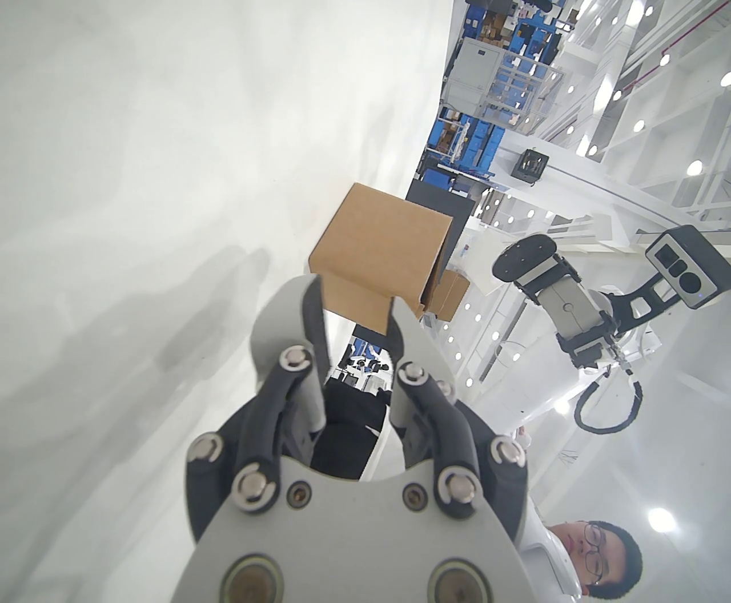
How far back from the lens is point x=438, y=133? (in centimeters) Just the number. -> 652.6
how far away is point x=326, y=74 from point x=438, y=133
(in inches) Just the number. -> 309.4
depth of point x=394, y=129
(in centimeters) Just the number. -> 26.8
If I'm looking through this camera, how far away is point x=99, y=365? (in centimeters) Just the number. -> 6.8
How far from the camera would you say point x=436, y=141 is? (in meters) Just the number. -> 6.617
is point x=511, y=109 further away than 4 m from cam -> yes
